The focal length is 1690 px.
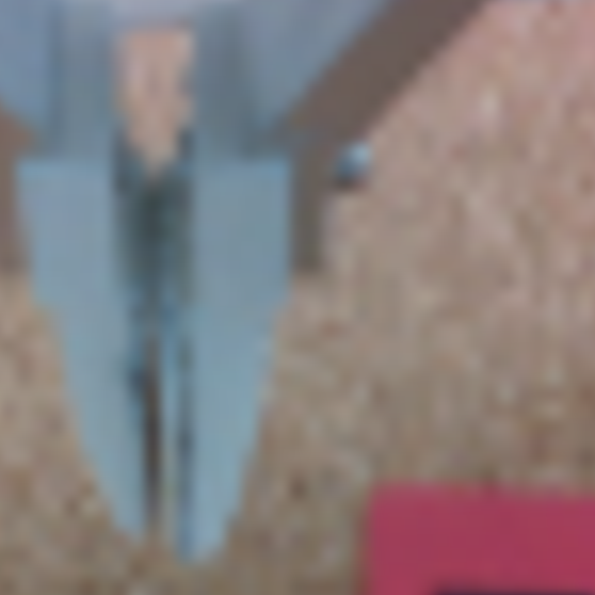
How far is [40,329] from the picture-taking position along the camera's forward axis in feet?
0.882

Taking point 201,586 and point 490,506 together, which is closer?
point 490,506

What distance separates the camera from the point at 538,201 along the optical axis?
300mm

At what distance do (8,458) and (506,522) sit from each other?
8.2 centimetres

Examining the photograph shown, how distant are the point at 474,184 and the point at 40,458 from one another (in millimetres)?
97

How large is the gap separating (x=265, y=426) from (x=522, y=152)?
0.269 feet

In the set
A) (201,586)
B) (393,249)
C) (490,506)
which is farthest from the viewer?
(393,249)

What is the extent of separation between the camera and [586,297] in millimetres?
283

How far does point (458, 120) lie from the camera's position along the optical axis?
1.030ft

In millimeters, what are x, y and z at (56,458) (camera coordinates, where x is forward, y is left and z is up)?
(250, 36, -24)

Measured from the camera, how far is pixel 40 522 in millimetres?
241

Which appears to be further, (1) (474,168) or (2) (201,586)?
(1) (474,168)

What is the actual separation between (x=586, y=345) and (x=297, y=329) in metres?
0.046

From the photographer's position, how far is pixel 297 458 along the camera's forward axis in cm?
25.3

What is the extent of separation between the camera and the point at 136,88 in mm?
315

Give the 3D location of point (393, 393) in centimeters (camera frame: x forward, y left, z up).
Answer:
(26.4, -1.5, -1.5)

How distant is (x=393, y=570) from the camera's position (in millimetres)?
199

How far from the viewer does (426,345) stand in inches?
10.71

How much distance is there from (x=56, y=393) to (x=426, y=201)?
7.7cm

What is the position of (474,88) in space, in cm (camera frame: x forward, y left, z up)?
(32.1, -3.3, 3.9)

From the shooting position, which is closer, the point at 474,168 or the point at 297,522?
the point at 297,522

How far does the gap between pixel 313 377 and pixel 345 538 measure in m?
0.032

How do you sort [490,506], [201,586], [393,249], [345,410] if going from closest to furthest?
1. [490,506]
2. [201,586]
3. [345,410]
4. [393,249]
